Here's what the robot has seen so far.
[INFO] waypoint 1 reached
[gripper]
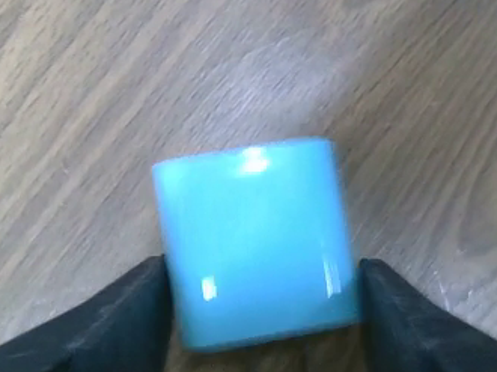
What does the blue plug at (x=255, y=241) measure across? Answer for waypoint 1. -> Around 4.2 cm, I'd say.
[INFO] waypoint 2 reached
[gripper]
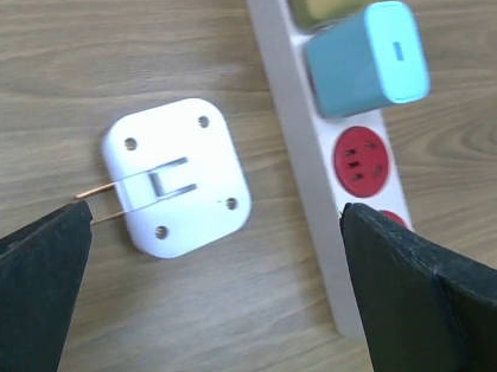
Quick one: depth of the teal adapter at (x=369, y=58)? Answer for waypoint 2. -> About 18.8 cm from the camera.
